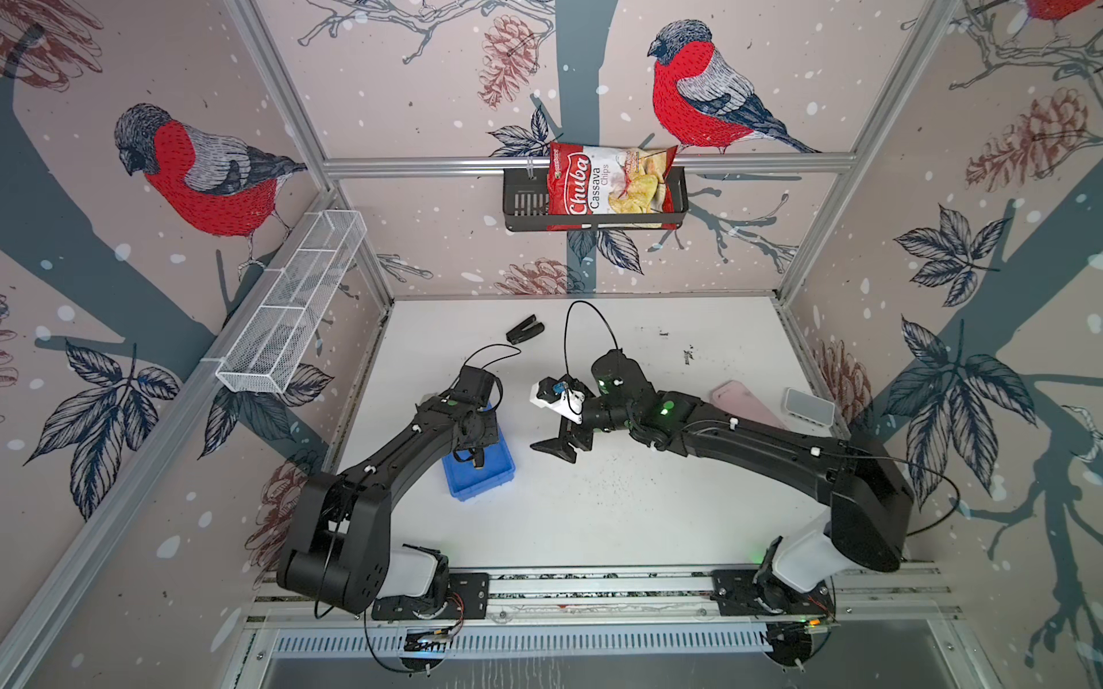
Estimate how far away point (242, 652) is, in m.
0.71
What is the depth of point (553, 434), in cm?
95.1
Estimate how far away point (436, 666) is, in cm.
68.7
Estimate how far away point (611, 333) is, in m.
0.56
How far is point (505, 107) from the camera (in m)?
0.88
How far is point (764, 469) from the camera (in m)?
0.50
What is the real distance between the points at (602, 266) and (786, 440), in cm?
78.0
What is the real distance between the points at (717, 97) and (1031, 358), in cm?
70.4
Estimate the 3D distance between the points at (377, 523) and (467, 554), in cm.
44.6
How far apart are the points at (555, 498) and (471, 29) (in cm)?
92.7
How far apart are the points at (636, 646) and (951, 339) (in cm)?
75.5
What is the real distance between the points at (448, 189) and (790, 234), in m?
0.89
